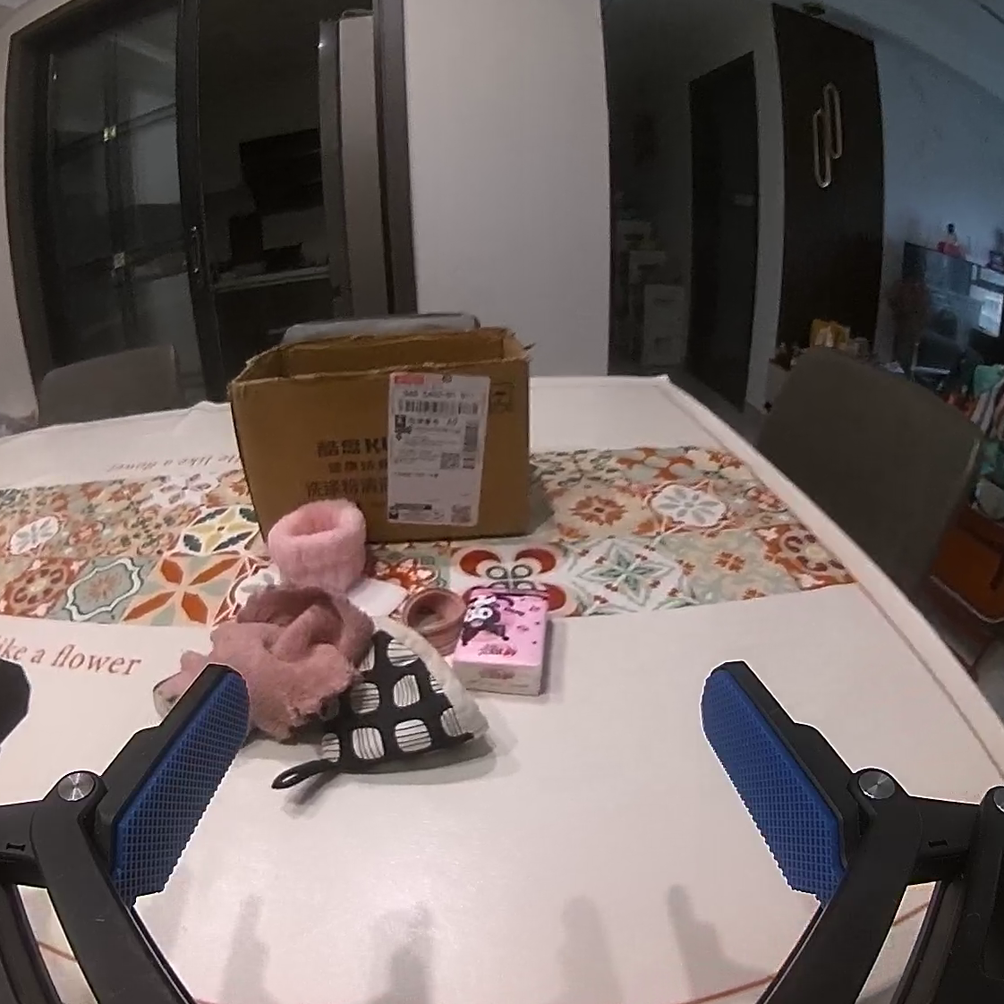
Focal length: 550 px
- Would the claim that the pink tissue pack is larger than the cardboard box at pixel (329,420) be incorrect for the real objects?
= yes
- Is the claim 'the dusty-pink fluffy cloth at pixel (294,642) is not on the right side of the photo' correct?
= yes
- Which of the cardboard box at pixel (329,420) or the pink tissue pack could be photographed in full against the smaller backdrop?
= the pink tissue pack
